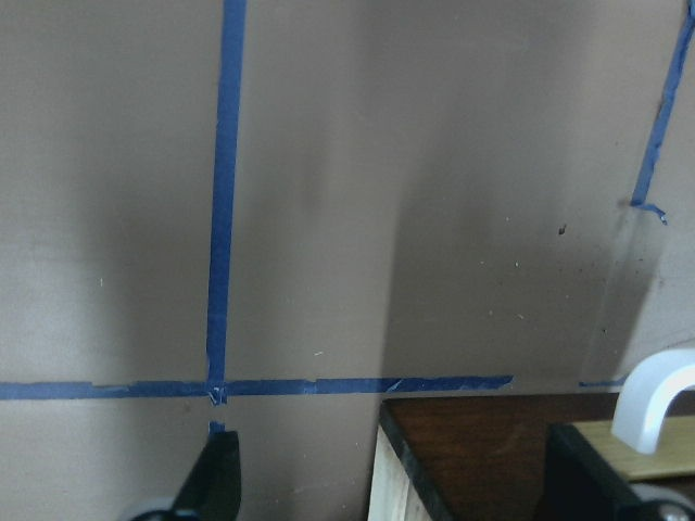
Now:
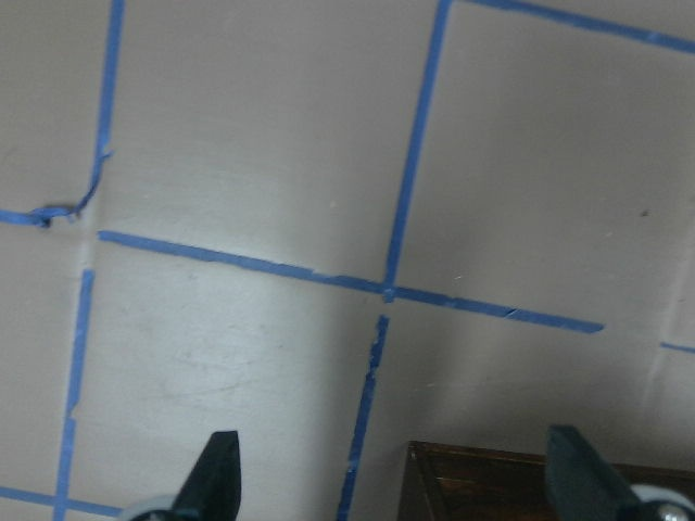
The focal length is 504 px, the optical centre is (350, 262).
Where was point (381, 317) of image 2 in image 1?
[213, 425]
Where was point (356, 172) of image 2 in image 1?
[130, 228]
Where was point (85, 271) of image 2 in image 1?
out of view
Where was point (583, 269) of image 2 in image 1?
[484, 314]
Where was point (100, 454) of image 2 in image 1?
out of view
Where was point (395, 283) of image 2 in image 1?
[226, 378]
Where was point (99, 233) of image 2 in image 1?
out of view
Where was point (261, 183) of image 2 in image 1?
out of view
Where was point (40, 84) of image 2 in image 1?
out of view
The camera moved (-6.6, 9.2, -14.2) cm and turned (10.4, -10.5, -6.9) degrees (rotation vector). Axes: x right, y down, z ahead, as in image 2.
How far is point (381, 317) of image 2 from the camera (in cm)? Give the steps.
Same point in image 1: (213, 425)
Lens distortion: small
Corrected for the turn = (213, 425) rotated by (-10.4, 10.5, 6.9) degrees = (277, 512)
Disparity in y = 512 - 317 = 195 px
Pixels from centre = 512 - 262 = 250 px
Depth = (focal length · move down - pixels from centre · move ahead) / disparity = (504 · 9.2 - 250 · (-14.2)) / 195 = (4636.8 - (-3550)) / 195 = 8186.8 / 195 = 42.0 cm
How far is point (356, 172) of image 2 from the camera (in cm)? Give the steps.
Same point in image 1: (130, 228)
Lens distortion: small
Corrected for the turn = (130, 228) rotated by (-10.4, 10.5, 6.9) degrees = (233, 300)
Disparity in y = 300 - 172 = 128 px
Pixels from centre = 300 - 262 = 38 px
Depth = (focal length · move down - pixels from centre · move ahead) / disparity = (504 · 9.2 - 38 · (-14.2)) / 128 = (4636.8 - (-539.6)) / 128 = 5176.4 / 128 = 40.4 cm
